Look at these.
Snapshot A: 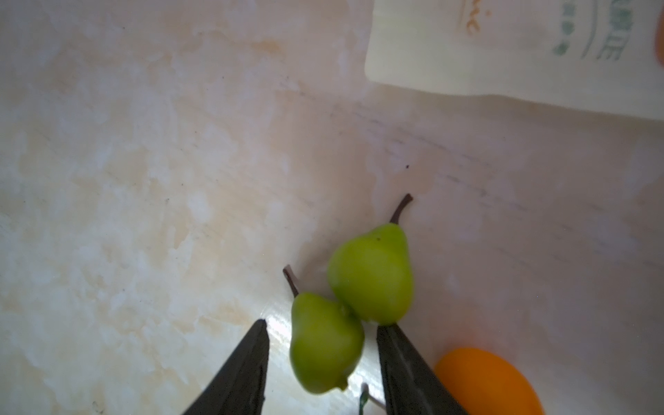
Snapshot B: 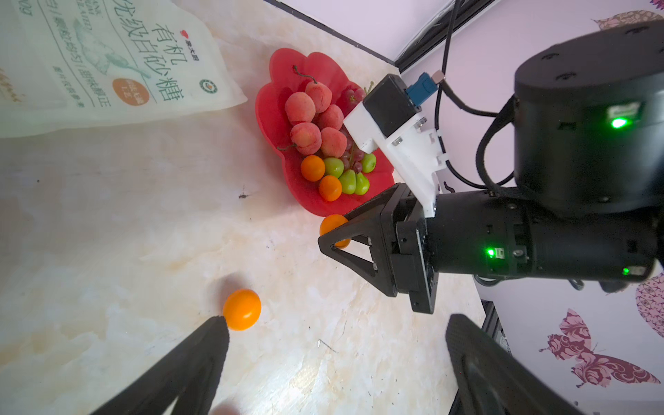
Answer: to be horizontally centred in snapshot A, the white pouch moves left.
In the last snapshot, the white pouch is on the left.
